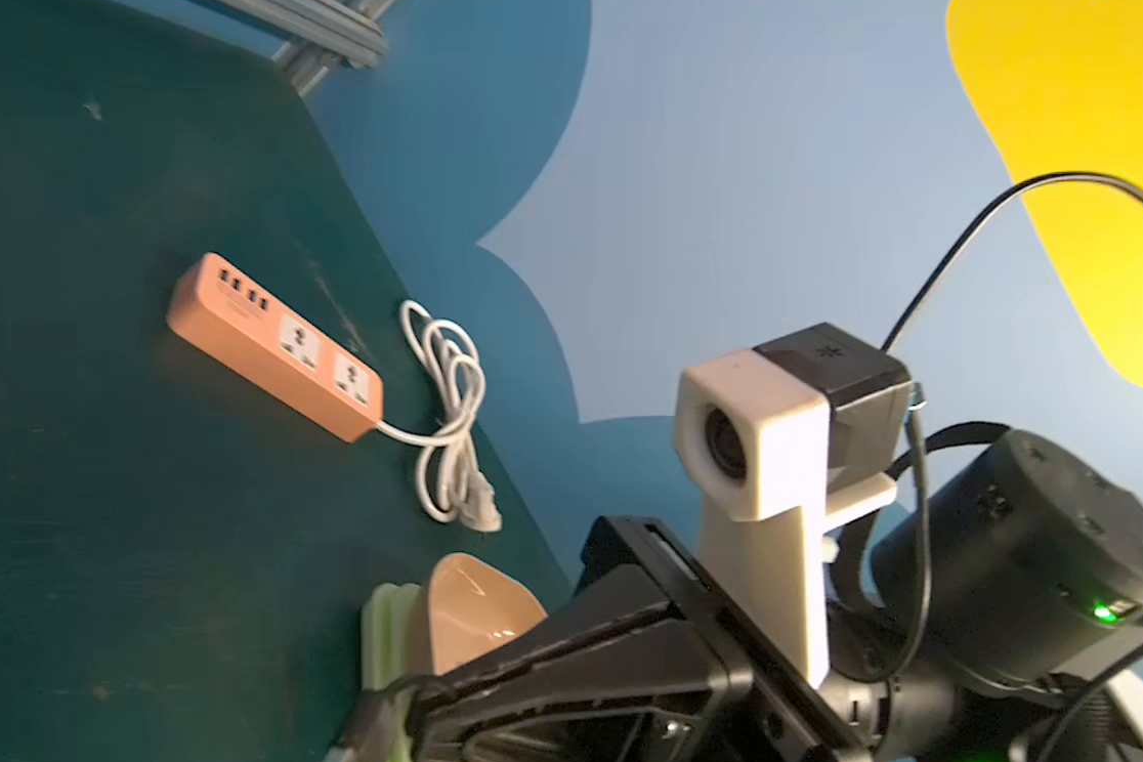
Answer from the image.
> What's the actual width across the orange power strip at <226, 313>? Use a full sentence.
Measured across, the orange power strip at <226, 313> comes to 5.2 centimeters.
> Depth estimate for the orange power strip at <226, 313>, please. Use a full sentence.
The orange power strip at <226, 313> has a depth from the camera of 42.3 centimeters.
> Roughly how long would you say the orange power strip at <226, 313> is? Use a full sentence.
The actual length of the orange power strip at <226, 313> is close to 15.3 centimeters.
